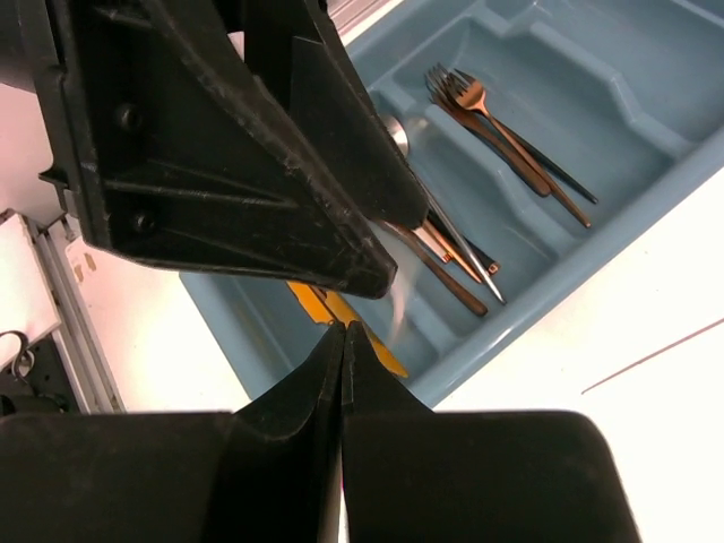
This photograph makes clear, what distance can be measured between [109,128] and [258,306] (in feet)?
1.004

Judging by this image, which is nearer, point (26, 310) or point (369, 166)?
point (369, 166)

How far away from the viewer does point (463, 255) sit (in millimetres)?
401

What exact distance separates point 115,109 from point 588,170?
1.287 ft

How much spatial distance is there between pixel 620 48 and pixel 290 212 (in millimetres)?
458

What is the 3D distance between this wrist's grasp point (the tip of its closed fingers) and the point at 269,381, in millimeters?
202

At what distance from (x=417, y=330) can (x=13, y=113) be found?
1.779 feet

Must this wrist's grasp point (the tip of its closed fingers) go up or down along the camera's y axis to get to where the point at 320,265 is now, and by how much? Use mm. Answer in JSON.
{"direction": "up", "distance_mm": 22}

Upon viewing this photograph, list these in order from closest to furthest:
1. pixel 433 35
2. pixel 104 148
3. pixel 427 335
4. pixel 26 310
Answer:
pixel 104 148
pixel 427 335
pixel 433 35
pixel 26 310

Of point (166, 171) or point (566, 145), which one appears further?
point (566, 145)

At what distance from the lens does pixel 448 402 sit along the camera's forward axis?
37.9cm

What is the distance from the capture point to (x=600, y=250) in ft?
0.975

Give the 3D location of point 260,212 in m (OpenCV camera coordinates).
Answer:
(-0.028, -0.017, 0.123)

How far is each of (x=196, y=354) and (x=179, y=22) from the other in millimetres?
410

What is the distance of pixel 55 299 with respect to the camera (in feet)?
1.740

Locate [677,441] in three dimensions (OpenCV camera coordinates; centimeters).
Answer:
(23.2, 12.4, 32.8)

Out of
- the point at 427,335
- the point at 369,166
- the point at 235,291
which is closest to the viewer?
the point at 369,166

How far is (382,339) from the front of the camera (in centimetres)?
39.3

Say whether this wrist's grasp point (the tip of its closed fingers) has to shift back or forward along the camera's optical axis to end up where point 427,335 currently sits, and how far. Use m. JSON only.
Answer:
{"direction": "forward", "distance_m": 0.202}

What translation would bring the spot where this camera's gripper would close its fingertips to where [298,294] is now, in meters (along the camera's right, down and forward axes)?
(-0.058, 0.000, 0.282)

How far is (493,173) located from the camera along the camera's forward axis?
13.91 inches

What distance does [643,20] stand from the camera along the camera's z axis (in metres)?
0.419

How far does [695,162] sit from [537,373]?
0.625 ft

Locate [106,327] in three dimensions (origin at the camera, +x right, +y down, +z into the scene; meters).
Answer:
(-0.289, 0.059, 0.497)

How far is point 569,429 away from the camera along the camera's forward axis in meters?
0.033

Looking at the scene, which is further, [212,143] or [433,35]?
[433,35]

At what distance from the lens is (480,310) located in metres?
0.381
